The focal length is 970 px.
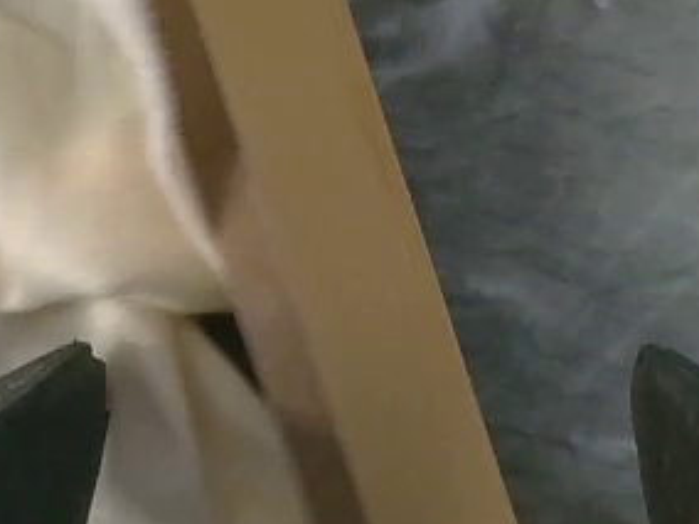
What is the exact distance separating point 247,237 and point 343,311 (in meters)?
0.019

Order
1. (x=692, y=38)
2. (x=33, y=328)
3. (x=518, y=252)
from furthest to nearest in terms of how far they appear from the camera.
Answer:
(x=518, y=252) > (x=692, y=38) > (x=33, y=328)

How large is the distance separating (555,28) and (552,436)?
0.094 meters

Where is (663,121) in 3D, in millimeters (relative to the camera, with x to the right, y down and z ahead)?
(67, -30, 201)

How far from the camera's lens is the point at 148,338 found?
0.148 meters

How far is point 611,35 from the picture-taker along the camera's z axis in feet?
0.662

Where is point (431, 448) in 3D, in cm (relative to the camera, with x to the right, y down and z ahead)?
(1.3, 3.0, 15.3)

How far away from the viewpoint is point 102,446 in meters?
0.147

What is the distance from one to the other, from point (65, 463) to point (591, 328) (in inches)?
5.00

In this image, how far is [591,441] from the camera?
0.735ft

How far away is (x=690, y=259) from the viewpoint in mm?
205

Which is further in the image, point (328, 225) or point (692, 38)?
point (692, 38)

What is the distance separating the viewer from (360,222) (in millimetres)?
150

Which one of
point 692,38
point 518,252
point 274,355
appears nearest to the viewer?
point 274,355

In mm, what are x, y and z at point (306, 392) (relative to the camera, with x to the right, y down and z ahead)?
(-6, 18, 132)

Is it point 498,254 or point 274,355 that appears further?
point 498,254

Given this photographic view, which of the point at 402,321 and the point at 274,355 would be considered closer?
the point at 274,355

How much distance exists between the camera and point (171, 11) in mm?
121

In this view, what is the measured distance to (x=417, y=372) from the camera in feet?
0.508

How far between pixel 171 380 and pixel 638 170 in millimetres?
113

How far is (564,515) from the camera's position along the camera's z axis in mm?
231

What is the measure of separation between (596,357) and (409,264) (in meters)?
0.077

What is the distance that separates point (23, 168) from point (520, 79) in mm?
112
